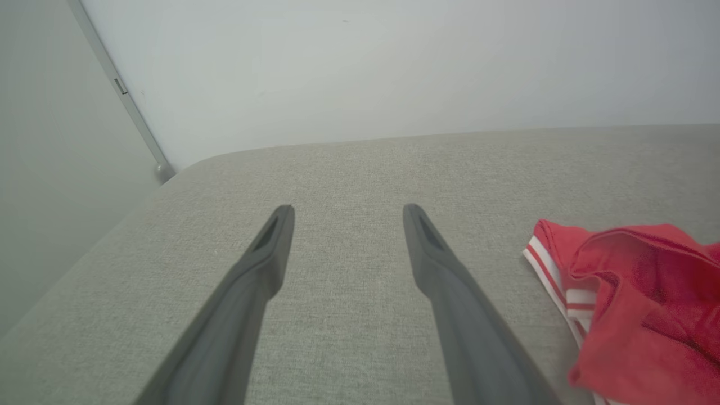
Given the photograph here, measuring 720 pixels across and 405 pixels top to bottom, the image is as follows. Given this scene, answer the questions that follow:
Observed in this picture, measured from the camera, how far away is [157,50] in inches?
23.56

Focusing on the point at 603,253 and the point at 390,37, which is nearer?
the point at 603,253

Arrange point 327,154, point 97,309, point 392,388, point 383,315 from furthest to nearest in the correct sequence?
1. point 327,154
2. point 97,309
3. point 383,315
4. point 392,388

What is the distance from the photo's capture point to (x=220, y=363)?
0.058 metres

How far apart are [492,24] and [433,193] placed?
413mm

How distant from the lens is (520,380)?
0.159ft

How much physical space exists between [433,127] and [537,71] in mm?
226

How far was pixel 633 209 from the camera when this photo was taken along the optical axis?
0.235m

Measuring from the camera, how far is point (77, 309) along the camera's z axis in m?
0.231

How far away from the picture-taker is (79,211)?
0.542 metres

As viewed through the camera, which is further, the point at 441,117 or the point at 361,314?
the point at 441,117

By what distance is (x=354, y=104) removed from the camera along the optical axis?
24.31 inches

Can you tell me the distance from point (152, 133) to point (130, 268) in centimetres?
62.6

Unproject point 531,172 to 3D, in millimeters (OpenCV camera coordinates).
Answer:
(191, -23, 300)

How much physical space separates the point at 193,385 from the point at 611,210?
0.320 meters

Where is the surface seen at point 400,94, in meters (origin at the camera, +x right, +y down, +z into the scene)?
(0.089, -0.214, 0.591)

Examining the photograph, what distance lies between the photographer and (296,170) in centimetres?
38.0

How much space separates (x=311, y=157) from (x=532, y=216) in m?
0.295

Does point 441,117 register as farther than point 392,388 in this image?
Yes

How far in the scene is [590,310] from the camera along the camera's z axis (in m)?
0.159

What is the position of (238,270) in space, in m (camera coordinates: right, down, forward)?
(-0.034, 0.022, 0.077)

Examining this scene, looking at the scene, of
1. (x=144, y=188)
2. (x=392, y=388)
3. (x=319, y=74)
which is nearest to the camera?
(x=392, y=388)

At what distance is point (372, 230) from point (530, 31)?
1.690ft
